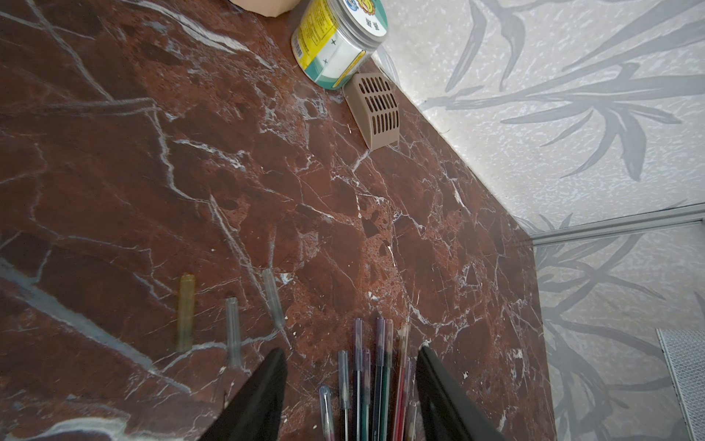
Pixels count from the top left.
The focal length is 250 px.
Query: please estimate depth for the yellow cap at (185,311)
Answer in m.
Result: Close to 0.174 meters.
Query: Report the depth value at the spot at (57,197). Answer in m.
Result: Approximately 0.148 meters.
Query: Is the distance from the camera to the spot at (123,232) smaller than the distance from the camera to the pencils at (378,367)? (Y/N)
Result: Y
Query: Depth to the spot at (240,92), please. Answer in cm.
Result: Looks like 24.1 centimeters.
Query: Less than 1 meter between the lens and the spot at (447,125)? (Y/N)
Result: Y
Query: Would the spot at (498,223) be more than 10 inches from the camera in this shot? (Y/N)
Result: Y
